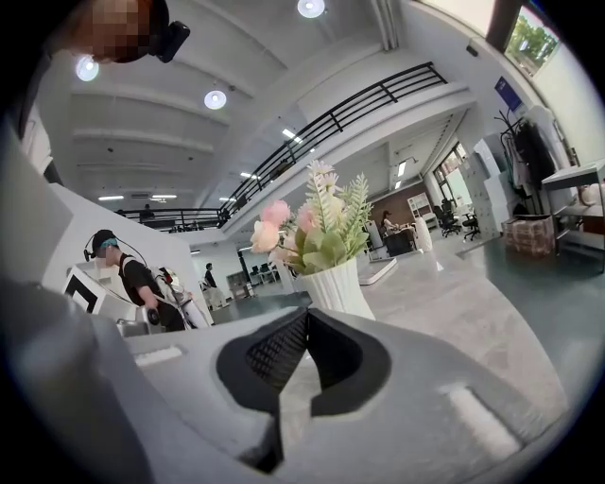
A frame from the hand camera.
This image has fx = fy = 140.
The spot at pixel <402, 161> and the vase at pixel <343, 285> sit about 4.92 meters from each other.
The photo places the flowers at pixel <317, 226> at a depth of 0.15 meters.
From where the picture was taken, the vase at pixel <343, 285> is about 0.15 meters away.
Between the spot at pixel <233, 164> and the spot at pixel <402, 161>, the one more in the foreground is the spot at pixel <402, 161>.
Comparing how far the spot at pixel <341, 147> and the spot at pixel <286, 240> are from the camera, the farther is the spot at pixel <341, 147>.
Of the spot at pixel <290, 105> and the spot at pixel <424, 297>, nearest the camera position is the spot at pixel <424, 297>.
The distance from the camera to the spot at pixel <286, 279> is 3.67 meters.
